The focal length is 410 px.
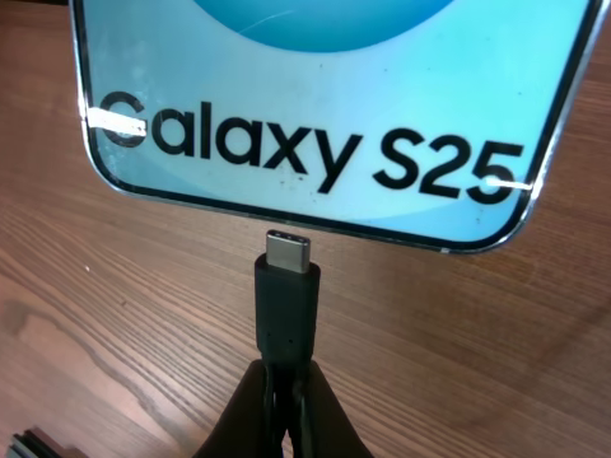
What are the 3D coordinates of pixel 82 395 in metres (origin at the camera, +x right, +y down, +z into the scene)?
(-0.245, 0.182, 0.438)

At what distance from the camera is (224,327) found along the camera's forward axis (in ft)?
1.280

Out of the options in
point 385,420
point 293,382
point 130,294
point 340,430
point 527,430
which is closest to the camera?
point 340,430

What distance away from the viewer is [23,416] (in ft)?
1.516

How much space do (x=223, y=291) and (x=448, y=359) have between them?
0.678ft

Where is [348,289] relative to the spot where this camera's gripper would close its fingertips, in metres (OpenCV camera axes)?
(0.041, 0.017, 0.262)

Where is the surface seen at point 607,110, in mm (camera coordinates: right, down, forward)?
(221, -87, 311)

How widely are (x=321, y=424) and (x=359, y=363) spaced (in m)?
0.296

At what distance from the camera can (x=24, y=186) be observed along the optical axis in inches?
20.01

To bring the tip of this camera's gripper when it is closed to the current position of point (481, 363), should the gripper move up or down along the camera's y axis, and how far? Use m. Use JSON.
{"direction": "down", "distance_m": 0.066}

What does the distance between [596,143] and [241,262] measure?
302mm

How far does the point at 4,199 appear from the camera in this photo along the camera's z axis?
1.700ft

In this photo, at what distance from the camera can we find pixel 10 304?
1.611ft

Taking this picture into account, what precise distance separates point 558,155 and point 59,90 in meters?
0.552

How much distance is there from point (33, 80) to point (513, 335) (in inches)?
24.55

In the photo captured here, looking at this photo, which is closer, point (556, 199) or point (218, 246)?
point (556, 199)

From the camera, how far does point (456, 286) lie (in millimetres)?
329

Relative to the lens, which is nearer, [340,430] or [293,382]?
[340,430]

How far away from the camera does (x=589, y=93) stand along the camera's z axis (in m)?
0.316

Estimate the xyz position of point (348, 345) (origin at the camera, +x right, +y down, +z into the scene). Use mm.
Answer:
(35, 98, 351)

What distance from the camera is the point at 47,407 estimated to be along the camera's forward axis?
45.1 centimetres

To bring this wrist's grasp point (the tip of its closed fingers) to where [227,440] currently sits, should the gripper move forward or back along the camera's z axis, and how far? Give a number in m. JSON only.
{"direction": "back", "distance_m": 0.036}

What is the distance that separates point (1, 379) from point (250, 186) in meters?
0.585

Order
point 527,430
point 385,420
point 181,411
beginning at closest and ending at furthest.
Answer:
point 527,430, point 385,420, point 181,411

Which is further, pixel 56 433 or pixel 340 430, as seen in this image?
pixel 56 433

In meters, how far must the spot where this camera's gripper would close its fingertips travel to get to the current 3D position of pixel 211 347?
0.319

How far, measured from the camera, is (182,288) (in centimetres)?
41.1
